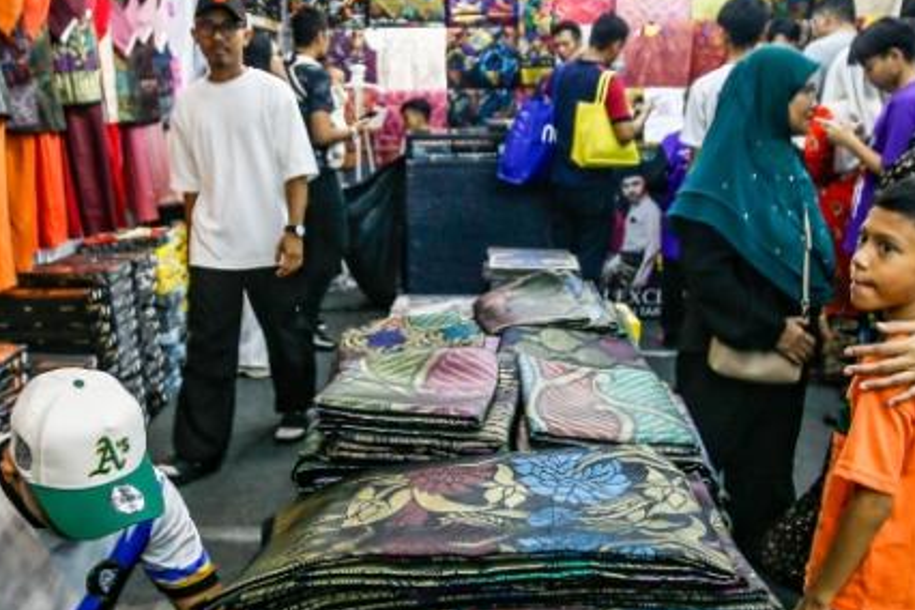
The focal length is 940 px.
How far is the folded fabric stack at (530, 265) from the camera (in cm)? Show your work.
Opposite edges: (481, 271), (577, 259)
Real size ≈ 28.8 cm
Apparent size = √((577 - 481)² + (271 - 259)²) = 97 px
Depth = focal length · real size / apparent size = 940 · 28.8 / 97 = 279.1 cm
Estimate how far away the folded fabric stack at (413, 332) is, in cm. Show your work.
Opposite edges: (335, 363), (492, 338)
Real size ≈ 33.3 cm
Apparent size = √((492 - 335)² + (363 - 338)²) = 159 px
Depth = focal length · real size / apparent size = 940 · 33.3 / 159 = 196.9 cm
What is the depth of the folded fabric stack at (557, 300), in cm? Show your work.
Opposite edges: (475, 308), (614, 305)
Real size ≈ 33.1 cm
Apparent size = √((614 - 475)² + (308 - 305)²) = 139 px
Depth = focal length · real size / apparent size = 940 · 33.1 / 139 = 223.8 cm
